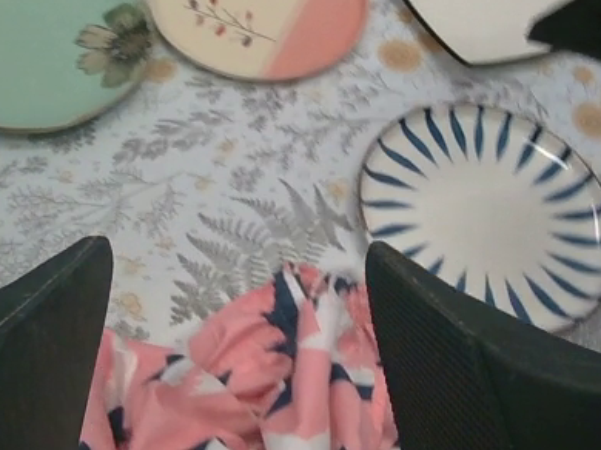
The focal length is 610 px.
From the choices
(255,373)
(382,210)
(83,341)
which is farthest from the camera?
(382,210)

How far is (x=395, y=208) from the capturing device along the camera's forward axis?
1.574ft

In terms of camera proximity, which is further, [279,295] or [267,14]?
[267,14]

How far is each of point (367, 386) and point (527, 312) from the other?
0.152m

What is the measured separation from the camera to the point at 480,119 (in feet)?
1.729

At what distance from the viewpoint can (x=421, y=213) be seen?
1.585 feet

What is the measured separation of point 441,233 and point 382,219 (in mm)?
46

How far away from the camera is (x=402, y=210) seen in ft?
1.579

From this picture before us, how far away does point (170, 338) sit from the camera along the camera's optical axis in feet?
1.371

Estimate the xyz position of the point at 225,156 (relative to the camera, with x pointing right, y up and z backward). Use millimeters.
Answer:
(-62, 56, -490)

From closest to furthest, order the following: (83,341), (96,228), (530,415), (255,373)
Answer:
(530,415) < (83,341) < (255,373) < (96,228)

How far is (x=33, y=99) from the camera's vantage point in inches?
18.64

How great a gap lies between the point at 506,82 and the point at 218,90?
0.265 meters

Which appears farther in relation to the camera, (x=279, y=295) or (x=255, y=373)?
(x=279, y=295)

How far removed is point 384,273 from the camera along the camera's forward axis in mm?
132

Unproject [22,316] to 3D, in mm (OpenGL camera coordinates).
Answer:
(-43, -14, -91)

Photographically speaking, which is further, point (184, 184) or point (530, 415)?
point (184, 184)

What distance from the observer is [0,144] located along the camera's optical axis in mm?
465

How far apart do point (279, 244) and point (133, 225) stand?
0.367 feet

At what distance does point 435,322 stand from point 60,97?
0.456 m

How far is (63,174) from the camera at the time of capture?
46.1 cm

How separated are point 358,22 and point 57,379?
1.692 ft

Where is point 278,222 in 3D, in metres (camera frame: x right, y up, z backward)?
(-0.018, 0.002, -0.470)
